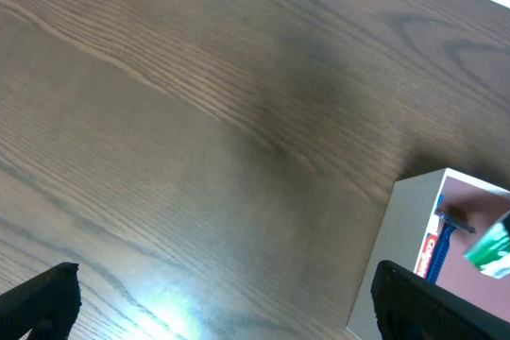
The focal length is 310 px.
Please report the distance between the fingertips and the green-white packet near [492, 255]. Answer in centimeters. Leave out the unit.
31.7
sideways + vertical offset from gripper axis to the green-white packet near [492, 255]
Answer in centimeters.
25.2 to the right, 12.2 down
